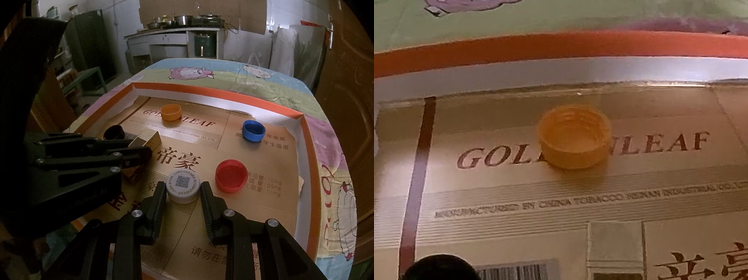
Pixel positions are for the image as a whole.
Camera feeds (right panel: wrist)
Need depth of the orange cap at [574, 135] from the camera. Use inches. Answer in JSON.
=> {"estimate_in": 6.6}
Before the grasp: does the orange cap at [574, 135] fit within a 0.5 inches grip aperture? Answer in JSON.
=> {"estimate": false}
